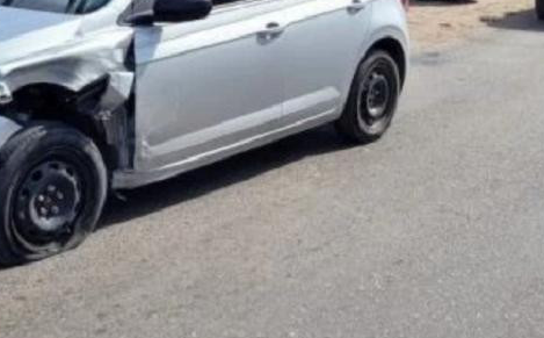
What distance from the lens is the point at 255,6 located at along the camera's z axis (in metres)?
5.73

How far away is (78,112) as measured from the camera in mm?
4746

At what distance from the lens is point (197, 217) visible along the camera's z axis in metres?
5.44

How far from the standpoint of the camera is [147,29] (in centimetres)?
501

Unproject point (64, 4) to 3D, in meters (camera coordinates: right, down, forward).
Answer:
(-1.07, -0.85, 4.95)

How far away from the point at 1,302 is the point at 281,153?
300cm

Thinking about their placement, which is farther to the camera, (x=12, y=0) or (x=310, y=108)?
(x=310, y=108)

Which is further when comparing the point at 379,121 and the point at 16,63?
the point at 379,121

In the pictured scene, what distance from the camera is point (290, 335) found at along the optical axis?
4086mm

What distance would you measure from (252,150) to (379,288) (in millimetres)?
2331

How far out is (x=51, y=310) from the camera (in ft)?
13.7

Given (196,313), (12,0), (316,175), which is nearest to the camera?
(196,313)

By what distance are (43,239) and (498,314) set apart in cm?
214

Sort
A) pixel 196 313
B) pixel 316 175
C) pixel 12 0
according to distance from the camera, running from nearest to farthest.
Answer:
pixel 196 313 → pixel 12 0 → pixel 316 175

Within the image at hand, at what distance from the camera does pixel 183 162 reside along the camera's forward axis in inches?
212

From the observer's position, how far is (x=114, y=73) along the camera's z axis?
4.81m

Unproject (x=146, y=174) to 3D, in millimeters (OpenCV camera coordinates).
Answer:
(-668, 31, 5185)

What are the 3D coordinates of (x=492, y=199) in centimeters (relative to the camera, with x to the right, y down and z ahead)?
(134, 18, 608)

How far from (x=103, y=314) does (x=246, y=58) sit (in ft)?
6.61

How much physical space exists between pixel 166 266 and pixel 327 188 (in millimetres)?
1665

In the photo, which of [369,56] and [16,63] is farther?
[369,56]

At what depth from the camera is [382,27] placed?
22.8ft

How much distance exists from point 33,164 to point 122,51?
2.55 feet
